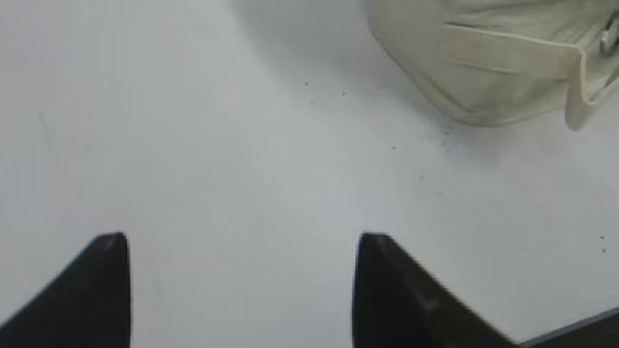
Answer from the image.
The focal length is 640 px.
Q: How much does the wrist need to advance for the fingertips to be even with the bag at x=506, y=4 in mm? No need to be exact.
A: 266 millimetres.
Q: To center the gripper on the bag, go left or right?
A: Right.
